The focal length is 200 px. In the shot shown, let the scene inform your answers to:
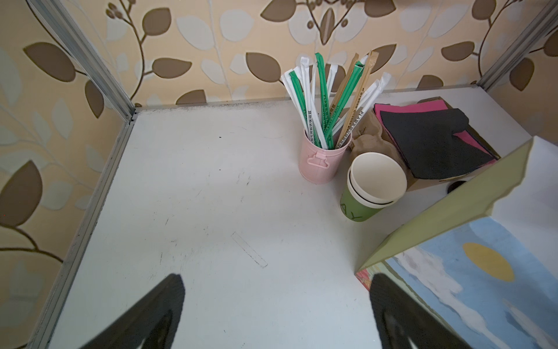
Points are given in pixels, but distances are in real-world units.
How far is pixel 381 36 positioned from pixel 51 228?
87.3cm

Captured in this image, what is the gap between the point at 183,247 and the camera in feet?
1.245

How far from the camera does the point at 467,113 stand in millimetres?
583

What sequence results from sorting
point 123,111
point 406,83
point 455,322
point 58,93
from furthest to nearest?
point 406,83 → point 123,111 → point 58,93 → point 455,322

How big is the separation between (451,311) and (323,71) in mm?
350

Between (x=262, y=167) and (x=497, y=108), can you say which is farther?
(x=497, y=108)

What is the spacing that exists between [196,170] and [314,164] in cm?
28.3

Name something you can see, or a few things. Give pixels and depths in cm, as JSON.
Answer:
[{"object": "bag stand stacked green cups", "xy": [372, 187], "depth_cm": 31.7}]

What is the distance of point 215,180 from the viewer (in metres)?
0.458

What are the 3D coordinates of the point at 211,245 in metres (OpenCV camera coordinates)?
(-0.132, 0.131, 0.381)

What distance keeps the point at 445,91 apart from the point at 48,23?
105.7 centimetres

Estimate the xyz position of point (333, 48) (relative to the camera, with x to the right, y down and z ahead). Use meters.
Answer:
(0.151, -0.327, 0.539)

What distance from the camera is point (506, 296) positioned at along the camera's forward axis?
0.147 m

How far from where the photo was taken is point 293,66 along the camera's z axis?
56.6 cm

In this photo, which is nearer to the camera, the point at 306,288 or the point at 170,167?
the point at 306,288

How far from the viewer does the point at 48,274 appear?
377 millimetres

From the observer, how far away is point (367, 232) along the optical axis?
0.396 metres

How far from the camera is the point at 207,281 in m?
0.350
